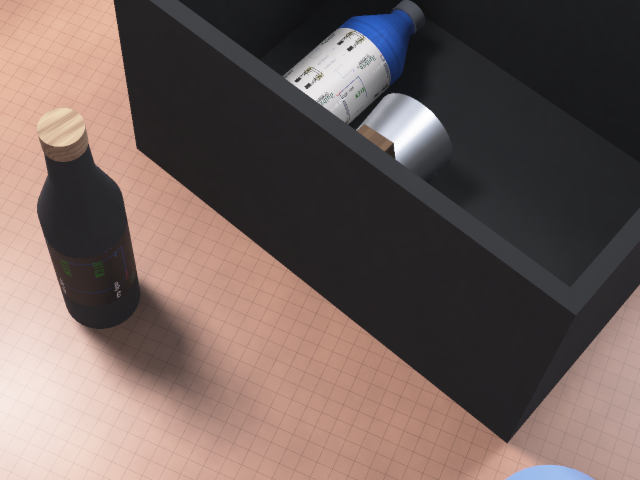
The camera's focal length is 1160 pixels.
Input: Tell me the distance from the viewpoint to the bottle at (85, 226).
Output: 79.1 cm
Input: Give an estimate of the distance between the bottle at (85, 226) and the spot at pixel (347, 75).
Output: 28.7 cm
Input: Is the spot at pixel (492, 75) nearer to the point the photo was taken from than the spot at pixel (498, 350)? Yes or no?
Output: no
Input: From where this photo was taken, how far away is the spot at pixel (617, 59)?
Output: 95.2 cm
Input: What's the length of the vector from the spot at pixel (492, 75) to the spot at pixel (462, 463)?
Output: 37.1 cm
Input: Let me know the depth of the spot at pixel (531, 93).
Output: 105.1 cm
